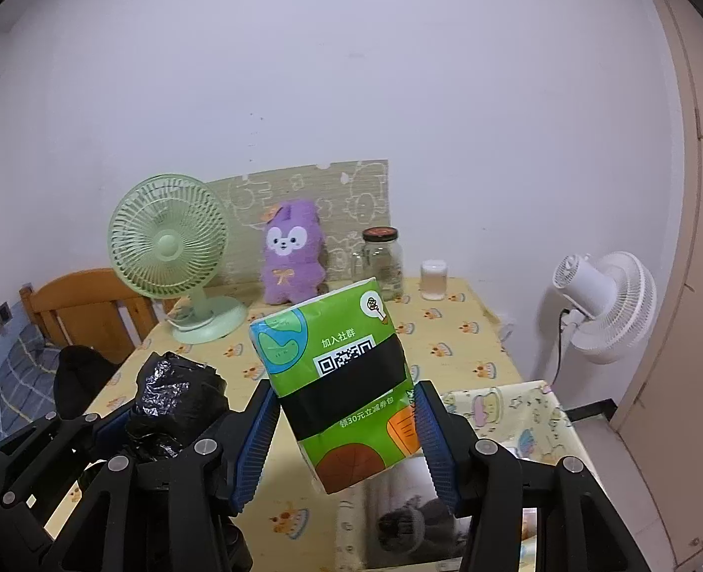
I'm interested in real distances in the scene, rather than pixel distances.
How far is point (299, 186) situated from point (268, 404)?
623 mm

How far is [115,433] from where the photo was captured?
0.302 ft

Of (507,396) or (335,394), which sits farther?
(507,396)

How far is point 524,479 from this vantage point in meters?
0.060

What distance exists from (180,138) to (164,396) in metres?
0.721

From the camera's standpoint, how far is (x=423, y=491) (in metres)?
0.223

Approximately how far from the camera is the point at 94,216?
66.1cm

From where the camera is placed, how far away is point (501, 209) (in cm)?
65.7

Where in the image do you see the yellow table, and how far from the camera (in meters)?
(453, 340), 0.485 meters

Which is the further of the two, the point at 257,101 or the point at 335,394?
the point at 257,101

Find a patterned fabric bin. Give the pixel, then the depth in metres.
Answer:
(502, 405), 0.248 metres

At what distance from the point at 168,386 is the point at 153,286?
1.412 feet

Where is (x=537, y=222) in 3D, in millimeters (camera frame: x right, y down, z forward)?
(468, -167, 661)

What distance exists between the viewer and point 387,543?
161 millimetres

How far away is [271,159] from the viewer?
24.81 inches

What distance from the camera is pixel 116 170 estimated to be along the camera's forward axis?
61.3 centimetres

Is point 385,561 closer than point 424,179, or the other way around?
point 385,561

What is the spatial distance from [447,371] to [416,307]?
19.5 cm

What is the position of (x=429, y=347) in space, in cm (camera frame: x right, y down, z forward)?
(12.5, 9.7, 47.3)

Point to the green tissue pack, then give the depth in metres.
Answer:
(343,385), 0.105 metres
